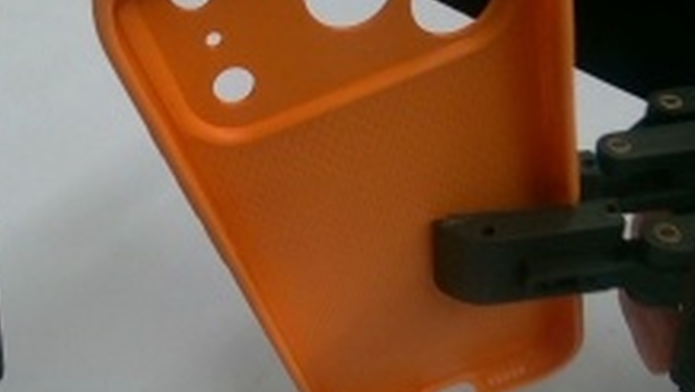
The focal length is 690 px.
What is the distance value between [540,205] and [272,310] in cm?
6.6

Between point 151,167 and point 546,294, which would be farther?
point 151,167

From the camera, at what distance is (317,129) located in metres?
0.135

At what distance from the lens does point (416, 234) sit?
0.526 feet

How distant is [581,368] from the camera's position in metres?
0.285

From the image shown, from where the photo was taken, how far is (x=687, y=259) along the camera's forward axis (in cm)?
15.1

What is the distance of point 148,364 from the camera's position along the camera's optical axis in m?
0.226

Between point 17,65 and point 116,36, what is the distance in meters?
0.238

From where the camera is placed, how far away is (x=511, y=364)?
0.196 m

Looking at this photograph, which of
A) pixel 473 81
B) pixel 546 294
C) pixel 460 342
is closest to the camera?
pixel 473 81

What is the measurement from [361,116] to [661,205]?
8.6 centimetres

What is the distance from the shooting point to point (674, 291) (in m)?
0.155

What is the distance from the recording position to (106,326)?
23.1 cm

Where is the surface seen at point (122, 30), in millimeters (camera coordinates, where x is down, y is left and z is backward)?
(-27, 36, -109)

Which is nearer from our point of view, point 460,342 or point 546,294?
point 546,294

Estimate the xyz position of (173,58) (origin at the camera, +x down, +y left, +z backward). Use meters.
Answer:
(-0.024, 0.030, -0.118)

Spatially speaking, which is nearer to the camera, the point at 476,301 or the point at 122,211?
the point at 476,301

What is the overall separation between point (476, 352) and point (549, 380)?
0.317 feet

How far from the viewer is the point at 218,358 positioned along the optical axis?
0.775ft

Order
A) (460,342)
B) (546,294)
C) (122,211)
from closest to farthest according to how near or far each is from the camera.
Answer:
(546,294) < (460,342) < (122,211)

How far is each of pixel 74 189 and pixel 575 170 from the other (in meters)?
0.194

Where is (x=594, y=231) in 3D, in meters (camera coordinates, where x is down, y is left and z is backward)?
(0.007, -0.051, -0.151)

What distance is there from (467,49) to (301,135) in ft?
0.116
